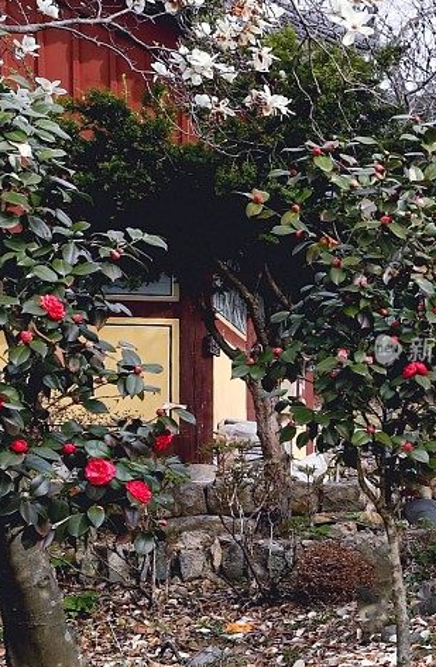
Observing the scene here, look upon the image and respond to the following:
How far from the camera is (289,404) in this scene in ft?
14.0

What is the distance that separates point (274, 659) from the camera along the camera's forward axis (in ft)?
19.5

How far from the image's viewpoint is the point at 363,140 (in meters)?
4.16

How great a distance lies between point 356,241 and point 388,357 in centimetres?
52

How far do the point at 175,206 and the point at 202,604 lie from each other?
2.77 m

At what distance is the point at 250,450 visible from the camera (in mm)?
8487

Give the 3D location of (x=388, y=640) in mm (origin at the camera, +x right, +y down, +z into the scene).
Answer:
(953, 1718, 6073)

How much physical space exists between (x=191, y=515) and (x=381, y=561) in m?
1.54

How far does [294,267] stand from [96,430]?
4.86m

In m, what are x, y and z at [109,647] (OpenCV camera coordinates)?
(-0.63, 1.82, 6.28)

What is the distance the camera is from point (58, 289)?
11.8ft

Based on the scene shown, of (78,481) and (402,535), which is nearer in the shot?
(78,481)

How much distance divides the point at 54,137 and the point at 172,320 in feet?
15.8

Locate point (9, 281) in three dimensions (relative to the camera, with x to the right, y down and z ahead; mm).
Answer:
(-714, -179, 3746)

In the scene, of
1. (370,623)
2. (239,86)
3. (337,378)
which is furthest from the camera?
(239,86)

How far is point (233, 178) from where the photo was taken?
7.16 m

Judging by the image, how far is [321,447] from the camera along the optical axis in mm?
4168

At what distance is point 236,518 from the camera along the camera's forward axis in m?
7.53

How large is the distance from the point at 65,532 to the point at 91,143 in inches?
174

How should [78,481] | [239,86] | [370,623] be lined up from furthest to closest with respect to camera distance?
[239,86] > [370,623] > [78,481]

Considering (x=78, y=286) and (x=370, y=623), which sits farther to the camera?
(x=370, y=623)

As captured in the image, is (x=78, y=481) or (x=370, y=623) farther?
(x=370, y=623)

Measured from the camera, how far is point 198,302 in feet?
28.3
